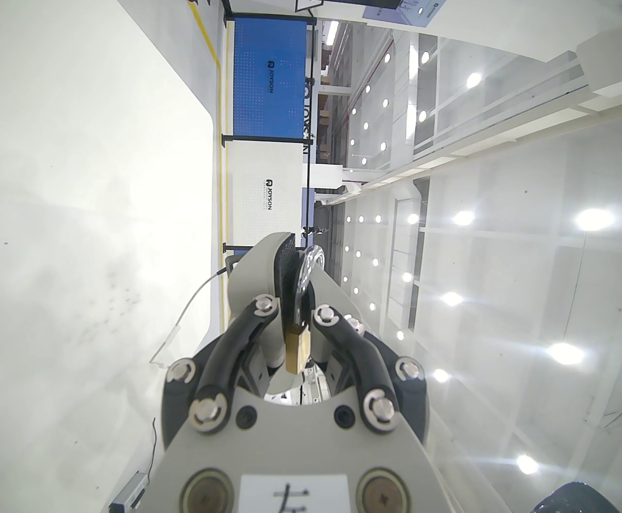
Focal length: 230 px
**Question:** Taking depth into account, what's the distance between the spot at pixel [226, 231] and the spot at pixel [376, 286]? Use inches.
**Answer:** 246.0 in.

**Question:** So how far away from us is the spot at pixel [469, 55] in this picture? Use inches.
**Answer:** 176.0 in.

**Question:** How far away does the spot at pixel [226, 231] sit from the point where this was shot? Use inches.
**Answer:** 131.4 in.

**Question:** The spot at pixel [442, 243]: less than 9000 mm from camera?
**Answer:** Yep.

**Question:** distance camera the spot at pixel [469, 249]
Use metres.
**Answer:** 5.324 m.

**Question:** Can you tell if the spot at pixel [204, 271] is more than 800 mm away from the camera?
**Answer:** Nope.

